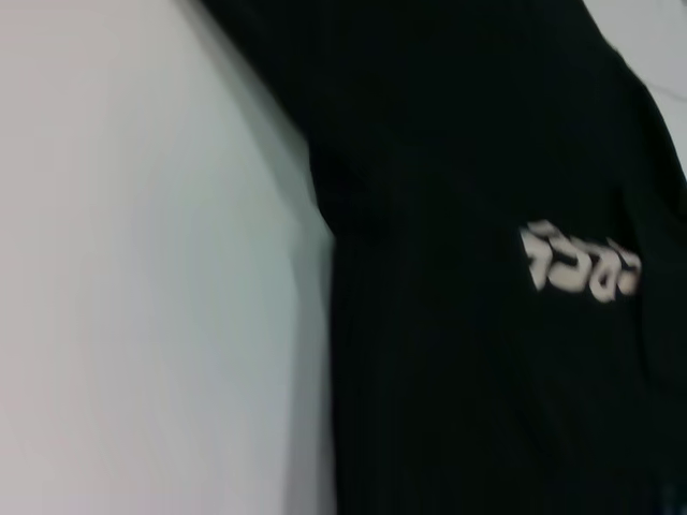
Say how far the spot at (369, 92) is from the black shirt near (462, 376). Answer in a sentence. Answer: They're about 17.8 cm apart.
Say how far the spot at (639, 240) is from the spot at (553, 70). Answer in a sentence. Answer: They're about 16.8 cm apart.
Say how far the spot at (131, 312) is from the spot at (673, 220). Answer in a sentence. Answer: They're about 48.0 cm apart.
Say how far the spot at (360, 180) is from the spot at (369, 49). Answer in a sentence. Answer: They're about 12.2 cm apart.
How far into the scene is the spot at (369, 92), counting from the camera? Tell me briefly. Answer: Close to 39.0 cm.
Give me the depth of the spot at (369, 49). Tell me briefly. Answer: Maybe 41.3 cm.
